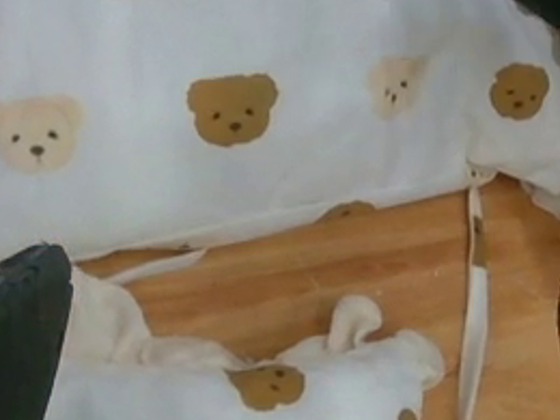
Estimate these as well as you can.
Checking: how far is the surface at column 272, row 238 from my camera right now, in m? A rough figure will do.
About 0.44 m.

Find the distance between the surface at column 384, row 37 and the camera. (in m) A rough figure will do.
That's 0.38 m.

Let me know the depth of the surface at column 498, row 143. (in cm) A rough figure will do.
It's about 45 cm away.

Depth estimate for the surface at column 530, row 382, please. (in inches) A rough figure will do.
Roughly 18 in.

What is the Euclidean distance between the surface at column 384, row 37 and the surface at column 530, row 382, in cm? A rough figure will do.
I'd say 21 cm.

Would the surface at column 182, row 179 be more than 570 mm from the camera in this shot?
nope

